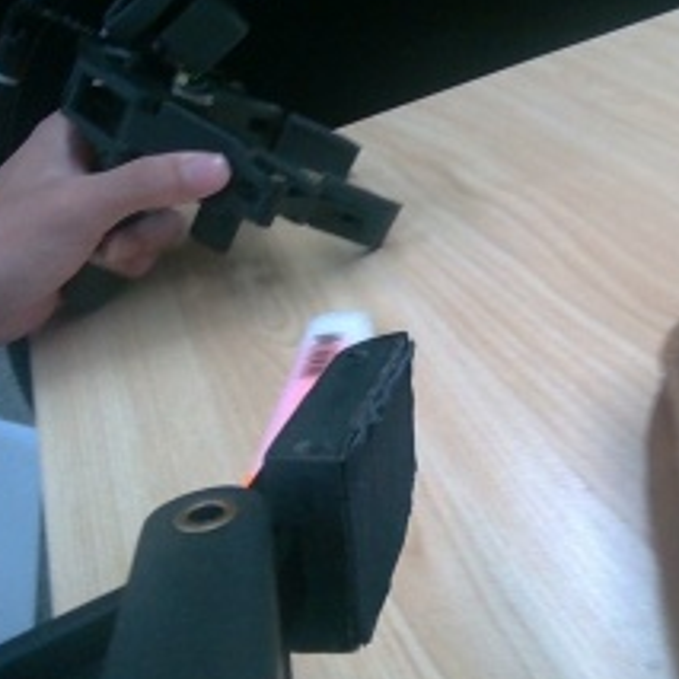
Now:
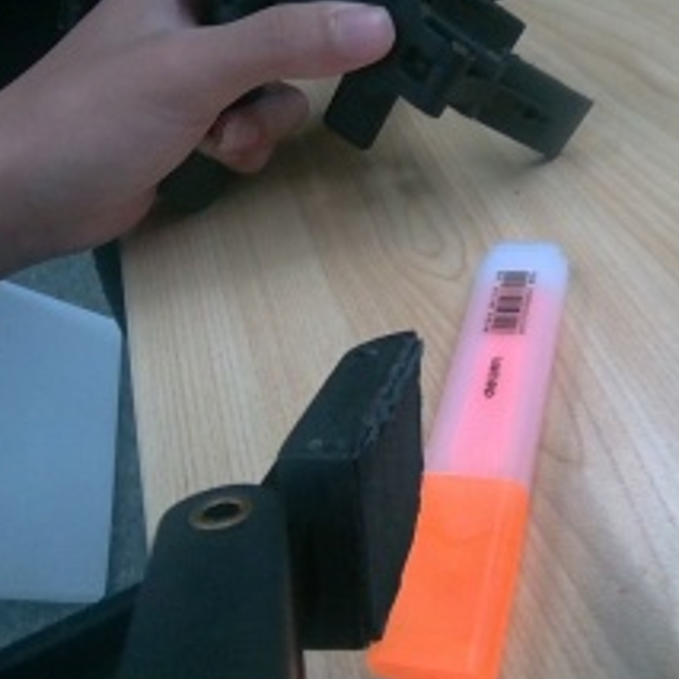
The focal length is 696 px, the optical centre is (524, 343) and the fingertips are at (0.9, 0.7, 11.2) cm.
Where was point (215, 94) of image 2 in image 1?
[98, 221]
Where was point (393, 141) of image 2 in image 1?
[254, 244]
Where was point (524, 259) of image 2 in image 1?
[338, 325]
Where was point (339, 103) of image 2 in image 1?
[201, 220]
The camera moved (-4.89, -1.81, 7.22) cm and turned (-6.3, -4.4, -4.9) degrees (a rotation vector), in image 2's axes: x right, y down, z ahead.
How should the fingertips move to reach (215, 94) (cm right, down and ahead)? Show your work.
Same point in image 1: (98, 221)
Lens distortion: too large to triangulate
Depth ≈ 19.1 cm
Right of the camera = (x - centre x) × depth / focal length = (215 - 524) × 19.1 / 696 = -8.5 cm
Down from the camera = (y - centre y) × depth / focal length = (94 - 343) × 19.1 / 696 = -6.8 cm
From the fingertips = (right, down, depth) - fingertips = (-8.5, -6.8, 19.1) - (0.9, 0.7, 11.2) = (-9.4, -7.5, 7.9) cm
Between the fingers? no
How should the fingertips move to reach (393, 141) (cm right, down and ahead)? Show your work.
Same point in image 1: (254, 244)
Lens distortion: small
With the camera's turn undone = (254, 244) rotated by (6.3, 4.4, 4.9) degrees = (321, 147)
Parallax in x = 321 - 393 = -72 px
Pixels from centre = 321 - 524 = -203 px
Depth = (focal length × move right - pixels from centre × move ahead) / parallax = (696 × (-4.89) - (-203) × 7.22) / (-72) = (-3403.44 - (-1465.66)) / (-72) = -1937.78 / (-72) = 26.9 cm
Right of the camera = (x - centre x) × depth / focal length = (393 - 524) × 26.9 / 696 = -5.1 cm
Down from the camera = (y - centre y) × depth / focal length = (141 - 343) × 26.9 / 696 = -7.8 cm
From the fingertips = (right, down, depth) - fingertips = (-5.1, -7.8, 26.9) - (0.9, 0.7, 11.2) = (-6.0, -8.5, 15.7) cm
Between the fingers? no
